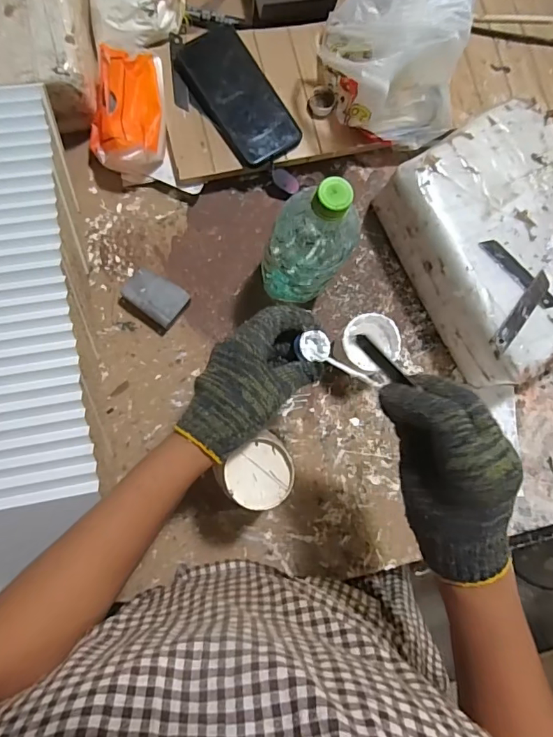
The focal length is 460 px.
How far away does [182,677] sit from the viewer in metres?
0.239

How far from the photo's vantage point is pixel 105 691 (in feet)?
0.733

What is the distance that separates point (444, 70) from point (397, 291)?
0.253m

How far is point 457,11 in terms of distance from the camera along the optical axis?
0.493m

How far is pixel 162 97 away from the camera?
0.520 meters

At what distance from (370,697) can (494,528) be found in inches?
5.28

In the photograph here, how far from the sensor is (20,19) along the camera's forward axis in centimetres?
44.7

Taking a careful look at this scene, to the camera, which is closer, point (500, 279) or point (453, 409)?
point (453, 409)

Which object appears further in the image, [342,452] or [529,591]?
[529,591]

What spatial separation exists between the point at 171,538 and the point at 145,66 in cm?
54.0

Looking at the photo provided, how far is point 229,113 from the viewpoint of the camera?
52.6 centimetres

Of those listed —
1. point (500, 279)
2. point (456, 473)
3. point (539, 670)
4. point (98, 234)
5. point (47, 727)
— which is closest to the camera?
point (47, 727)

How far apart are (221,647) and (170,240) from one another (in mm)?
440

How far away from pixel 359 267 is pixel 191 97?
0.952ft

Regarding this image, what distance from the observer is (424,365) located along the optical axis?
56.7 centimetres

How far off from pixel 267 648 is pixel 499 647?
6.98 inches

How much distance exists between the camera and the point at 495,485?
0.296 meters

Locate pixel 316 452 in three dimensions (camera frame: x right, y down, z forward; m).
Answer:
(0.045, 0.097, 0.539)

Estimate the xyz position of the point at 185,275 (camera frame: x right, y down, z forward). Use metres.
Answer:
(-0.111, -0.114, 0.547)

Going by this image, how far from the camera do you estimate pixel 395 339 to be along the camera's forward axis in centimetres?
50.3

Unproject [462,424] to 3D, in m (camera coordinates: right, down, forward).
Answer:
(0.116, 0.034, 0.298)

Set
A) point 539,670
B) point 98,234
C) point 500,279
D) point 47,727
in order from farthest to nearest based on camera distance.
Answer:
point 98,234 > point 500,279 > point 539,670 > point 47,727

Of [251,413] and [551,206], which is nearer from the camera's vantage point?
[251,413]
